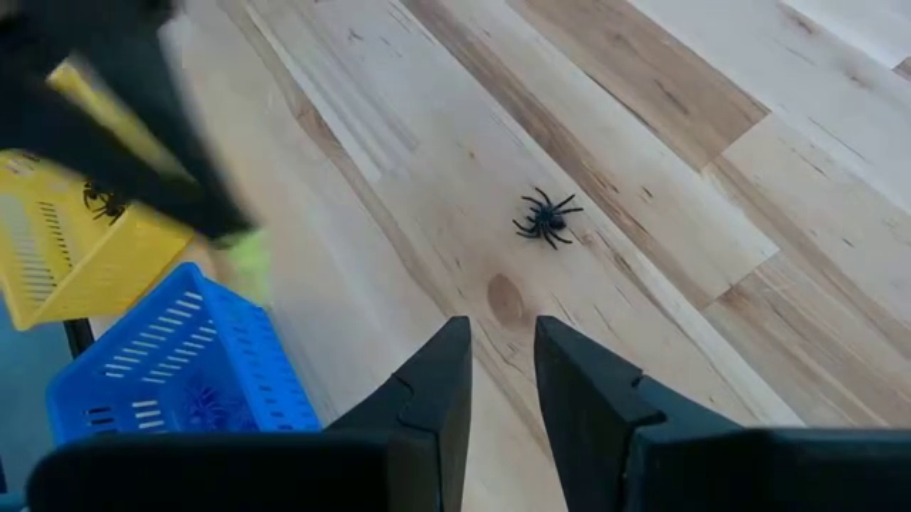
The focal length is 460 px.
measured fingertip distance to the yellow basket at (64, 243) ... 0.382 metres
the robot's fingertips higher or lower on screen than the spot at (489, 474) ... higher
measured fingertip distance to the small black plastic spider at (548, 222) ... 0.134 metres
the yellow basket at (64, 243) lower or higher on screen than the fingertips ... higher
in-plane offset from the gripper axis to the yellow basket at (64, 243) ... 0.306 metres to the left, 0.054 metres down
